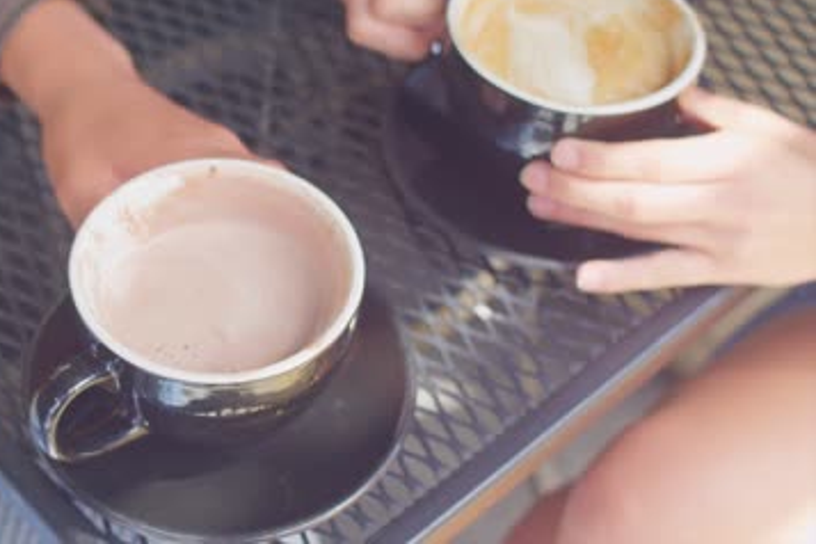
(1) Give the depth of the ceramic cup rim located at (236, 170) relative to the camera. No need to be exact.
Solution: ~57 centimeters
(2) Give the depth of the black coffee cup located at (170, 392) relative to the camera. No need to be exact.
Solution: ~52 centimeters
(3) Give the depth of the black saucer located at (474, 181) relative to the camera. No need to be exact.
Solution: ~63 centimeters
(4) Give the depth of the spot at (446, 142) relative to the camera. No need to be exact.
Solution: ~65 centimeters
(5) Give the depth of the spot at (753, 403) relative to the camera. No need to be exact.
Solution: ~66 centimeters
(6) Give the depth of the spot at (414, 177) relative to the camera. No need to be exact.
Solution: ~64 centimeters
